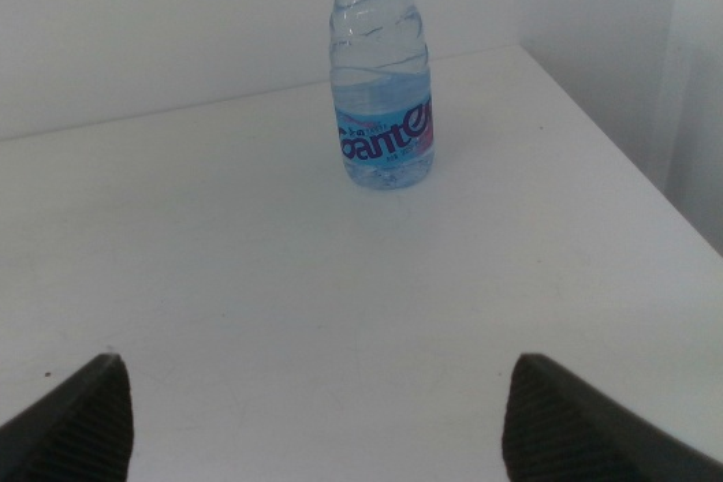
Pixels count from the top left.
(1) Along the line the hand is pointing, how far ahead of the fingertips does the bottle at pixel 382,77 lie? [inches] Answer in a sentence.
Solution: Along the tool axis, the bottle at pixel 382,77 sits beyond the tool tip by 11.4 inches.
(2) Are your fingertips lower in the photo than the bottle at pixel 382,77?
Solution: Yes.
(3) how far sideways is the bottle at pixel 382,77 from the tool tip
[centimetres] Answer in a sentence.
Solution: Seen from the wrist camera, the bottle at pixel 382,77 is offset from the fingertips by 5.1 centimetres to the right.
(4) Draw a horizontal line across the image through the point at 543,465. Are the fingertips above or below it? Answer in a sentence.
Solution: In the image, the fingertips are above the point at 543,465.
